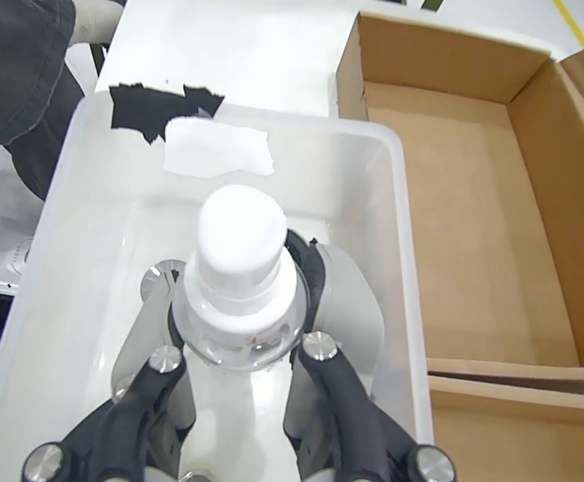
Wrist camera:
Operator: What's the distance from my viewpoint to the surface at (557, 252)? Tell me briefly.
Robot: 331 millimetres from the camera.
Operator: checking depth order, the surface at (343, 185) or the surface at (352, 145) nearer the camera? Answer in a sentence.
Robot: The surface at (352, 145) is closest.
Operator: How far apart, point to point, are the surface at (557, 252) and the surface at (343, 185)? Tell me briefly.
Robot: About 227 millimetres.
